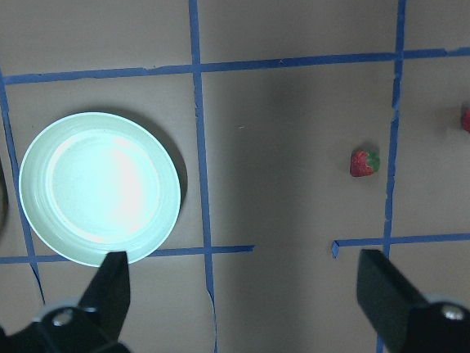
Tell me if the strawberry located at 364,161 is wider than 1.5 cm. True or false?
True.

